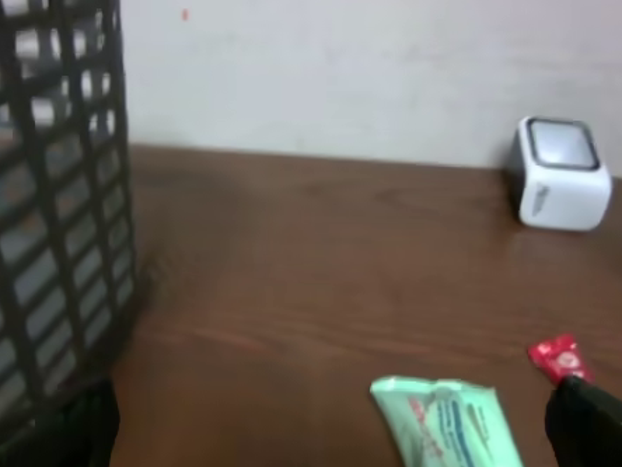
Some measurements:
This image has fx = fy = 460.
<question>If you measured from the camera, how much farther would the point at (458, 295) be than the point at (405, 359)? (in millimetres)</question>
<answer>Approximately 61mm</answer>
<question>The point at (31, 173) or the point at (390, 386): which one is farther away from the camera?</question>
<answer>The point at (390, 386)</answer>
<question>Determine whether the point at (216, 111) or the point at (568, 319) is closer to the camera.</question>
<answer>The point at (568, 319)</answer>
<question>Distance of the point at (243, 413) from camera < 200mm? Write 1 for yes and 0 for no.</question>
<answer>0</answer>
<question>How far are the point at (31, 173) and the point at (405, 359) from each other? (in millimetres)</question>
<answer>Approximately 257mm</answer>
